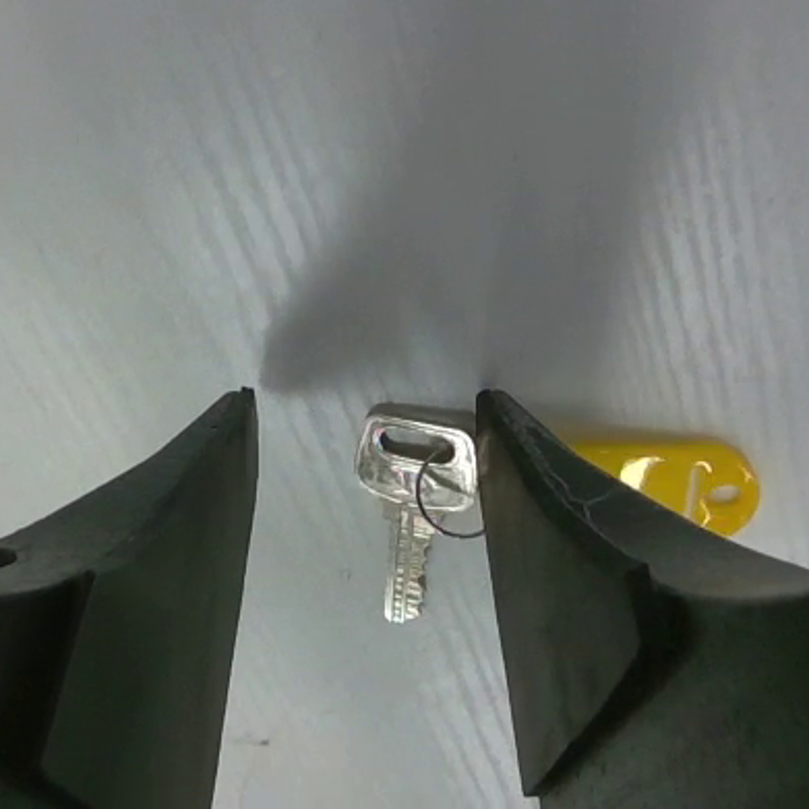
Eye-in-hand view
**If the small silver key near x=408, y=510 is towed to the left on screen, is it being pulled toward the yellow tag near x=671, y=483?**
no

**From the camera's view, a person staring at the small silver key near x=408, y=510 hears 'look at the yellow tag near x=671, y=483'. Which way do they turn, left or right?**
right

